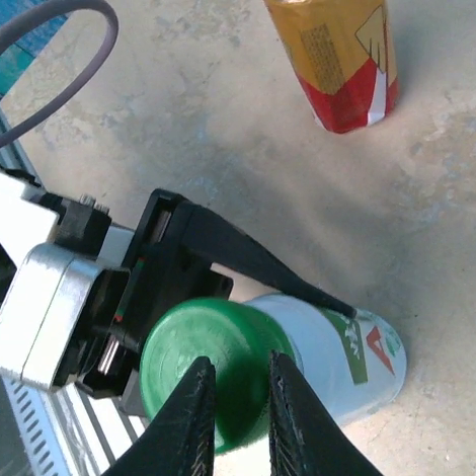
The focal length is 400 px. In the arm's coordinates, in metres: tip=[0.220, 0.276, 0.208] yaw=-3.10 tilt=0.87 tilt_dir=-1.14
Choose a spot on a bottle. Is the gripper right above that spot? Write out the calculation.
Bottle: at (351, 360)
Going straight down, the gripper lands at: (242, 376)
Gap right in the image ≈ 0.015 m
Gap up in the image ≈ 0.003 m
Image right, in the arm's axes = (cos(yaw), sin(yaw)) = (cos(-3.10), sin(-3.10)) = (-0.999, -0.042)
Image up, in the arm's axes = (-sin(yaw), cos(yaw)) = (0.042, -0.999)
Move = gap right * image right + gap up * image up = 0.015 * (-0.999, -0.042) + 0.003 * (0.042, -0.999) = (-0.015, -0.004) m
Goal = tip + move = (0.220, 0.276) + (-0.015, -0.004) = (0.205, 0.272) m
Length of the move = sqrt((-0.015)^2 + (-0.004)^2) = 0.016 m
Lined up (within 0.02 m)? 0.016 < 0.02, so yes
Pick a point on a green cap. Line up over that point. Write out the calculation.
Green cap: at (228, 331)
Going straight down, the gripper lands at: (242, 376)
Gap right in the image ≈ -0.003 m
Gap up in the image ≈ 0.010 m
Image right, in the arm's axes = (cos(yaw), sin(yaw)) = (cos(-3.10), sin(-3.10)) = (-0.999, -0.042)
Image up, in the arm's axes = (-sin(yaw), cos(yaw)) = (0.042, -0.999)
Move = gap right * image right + gap up * image up = -0.003 * (-0.999, -0.042) + 0.010 * (0.042, -0.999) = (0.003, -0.010) m
Goal = tip + move = (0.220, 0.276) + (0.003, -0.010) = (0.223, 0.266) m
Length of the move = sqrt(0.003^2 + (-0.010)^2) = 0.010 m
Lined up already (within 0.02 m)? 0.010 < 0.02, so yes
